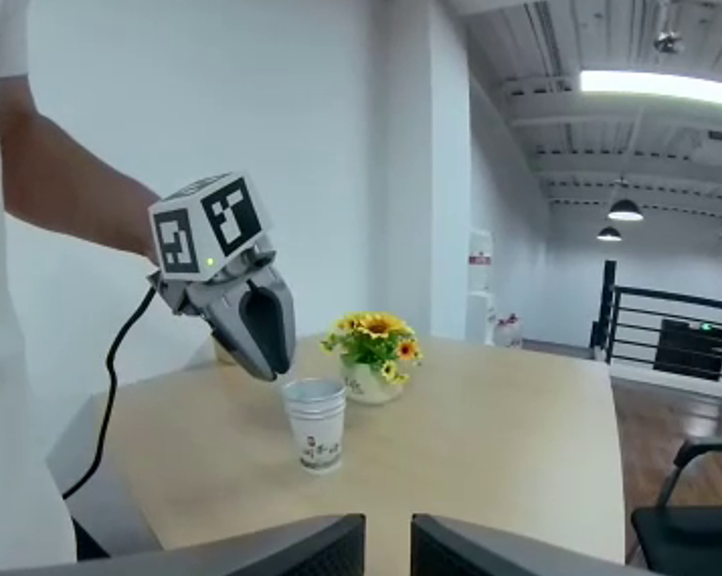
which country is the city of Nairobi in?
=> Kenya
How much depth separates point (555, 488) from point (431, 100)? Roughly is fine.
=> 106 cm
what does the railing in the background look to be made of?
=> Black-painted metal
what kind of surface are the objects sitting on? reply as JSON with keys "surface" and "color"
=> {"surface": "table", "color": "light wood"}
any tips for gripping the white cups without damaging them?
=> Grip gently; they could crush easily
Estimate how far from the lens point (543, 197) is. Roughly is fine.
=> 476 cm
Relative to the camera, is point (528, 180) farther off than the spot at (316, 421)?
=> yes
